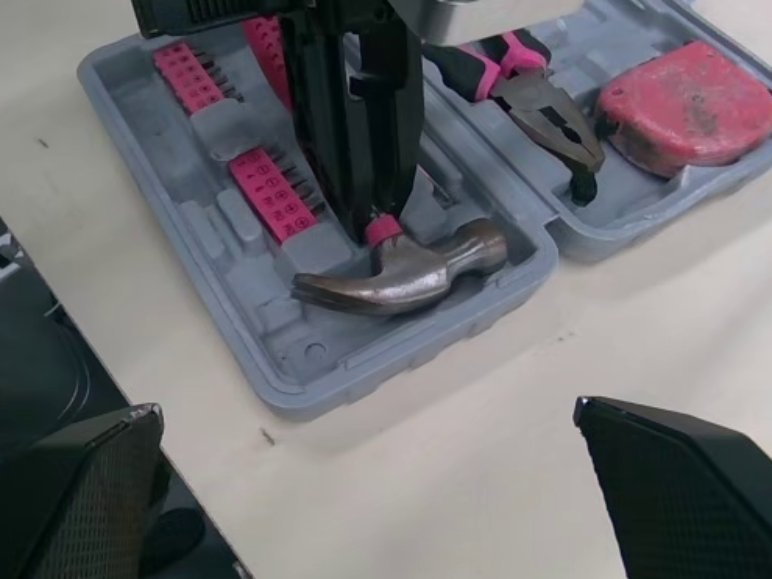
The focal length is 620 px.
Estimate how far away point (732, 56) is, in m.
0.259
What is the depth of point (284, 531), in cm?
20.5
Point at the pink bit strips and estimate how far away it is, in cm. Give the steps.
Position in the image: (276, 188)
Edge pixels: (252, 208), (287, 181)
Size in pixels = √((287 − 252)² + (208 − 181)²) = 44 px
Physical size ≈ 1.8 cm
Distance from the camera = focal length × physical size / size in pixels = 620 × 1.8 / 44 = 25.4 cm
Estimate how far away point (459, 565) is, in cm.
19.8
